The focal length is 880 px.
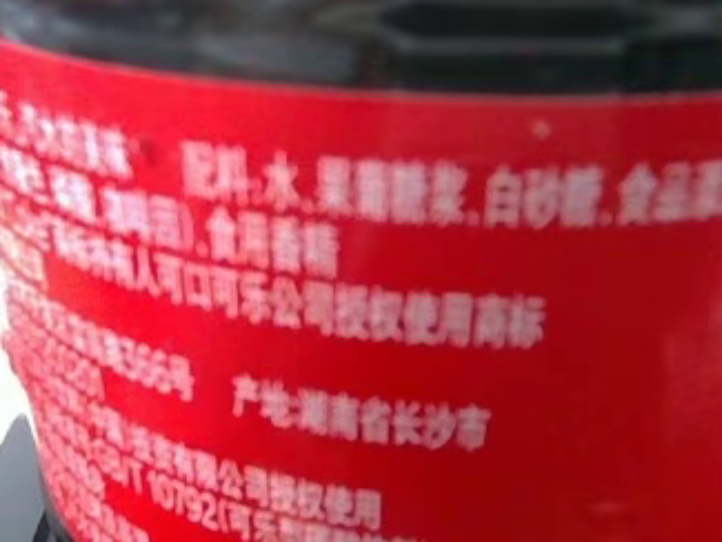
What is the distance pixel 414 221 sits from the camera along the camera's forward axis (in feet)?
0.14

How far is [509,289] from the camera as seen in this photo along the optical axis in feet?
0.14

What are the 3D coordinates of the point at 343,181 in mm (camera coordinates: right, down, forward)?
(-1, -4, 41)

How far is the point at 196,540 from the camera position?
0.172ft

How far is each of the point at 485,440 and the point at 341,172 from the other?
0.02 metres

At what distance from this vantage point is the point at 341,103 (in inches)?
1.56

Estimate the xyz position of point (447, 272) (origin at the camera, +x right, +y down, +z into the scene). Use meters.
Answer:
(0.004, 0.000, 0.042)

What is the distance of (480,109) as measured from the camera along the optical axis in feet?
0.13

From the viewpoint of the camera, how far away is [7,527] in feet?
0.21

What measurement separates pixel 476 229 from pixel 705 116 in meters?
0.01

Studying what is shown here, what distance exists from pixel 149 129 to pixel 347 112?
0.01 metres

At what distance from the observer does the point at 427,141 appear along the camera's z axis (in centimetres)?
4.0

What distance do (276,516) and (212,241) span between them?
0.058 ft

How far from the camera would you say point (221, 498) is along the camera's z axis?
5.2 cm

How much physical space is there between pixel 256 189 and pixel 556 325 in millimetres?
16

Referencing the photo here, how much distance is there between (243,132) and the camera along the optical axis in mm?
41

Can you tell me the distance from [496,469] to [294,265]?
16 mm

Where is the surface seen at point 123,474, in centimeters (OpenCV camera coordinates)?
(-1.5, 1.3, 5.3)
